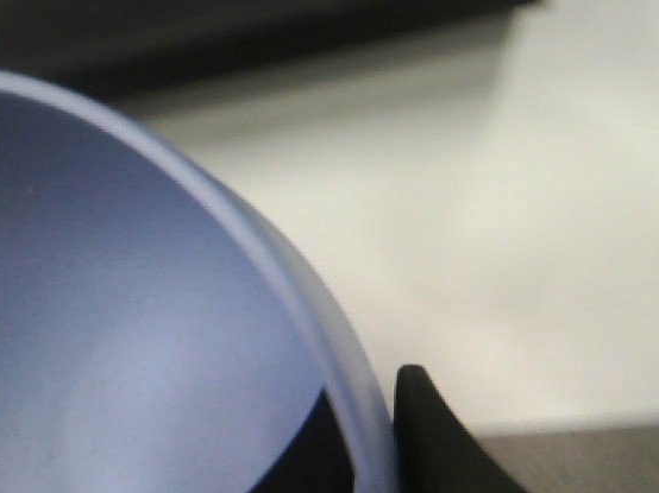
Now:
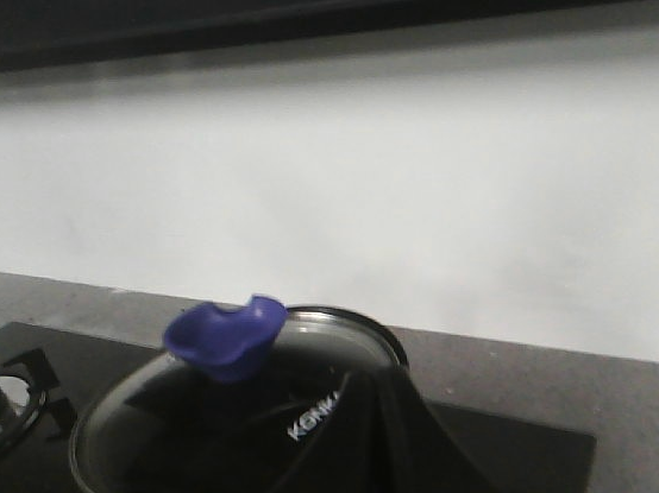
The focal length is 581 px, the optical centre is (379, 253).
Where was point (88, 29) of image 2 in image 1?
out of view
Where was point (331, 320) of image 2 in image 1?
out of view
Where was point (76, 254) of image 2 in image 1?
out of view
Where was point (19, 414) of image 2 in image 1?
out of view
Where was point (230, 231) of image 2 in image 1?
out of view
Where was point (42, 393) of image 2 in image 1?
out of view
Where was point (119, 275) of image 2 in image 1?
out of view
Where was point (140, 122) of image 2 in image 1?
out of view
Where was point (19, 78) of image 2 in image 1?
out of view
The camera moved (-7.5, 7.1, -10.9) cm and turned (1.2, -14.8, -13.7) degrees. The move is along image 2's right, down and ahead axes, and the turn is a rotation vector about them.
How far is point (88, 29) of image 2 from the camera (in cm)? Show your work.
Match in image 1: out of view, so can't triangulate
Depth ≈ 49.2 cm
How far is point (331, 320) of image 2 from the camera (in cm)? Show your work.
Match in image 1: out of view, so can't triangulate
Depth ≈ 38.1 cm
